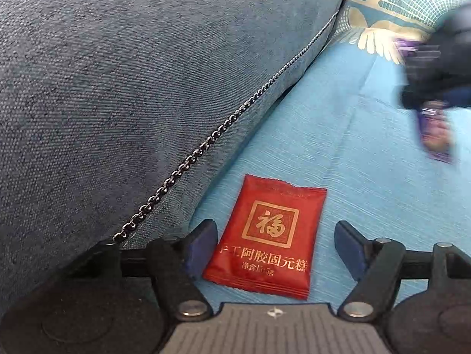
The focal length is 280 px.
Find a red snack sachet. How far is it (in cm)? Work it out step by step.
Location: (263, 252)
Edges: (225, 228), (314, 244)
Apparent span = √((314 − 225)² + (244 − 228)²) = 90 px
True span ≈ 5.6 cm
Depth = focal length × true span ÷ apparent span = 280 × 5.6 ÷ 90 = 17.4 cm
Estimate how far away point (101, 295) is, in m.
0.06
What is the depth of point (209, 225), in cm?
12.5
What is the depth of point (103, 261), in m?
0.07
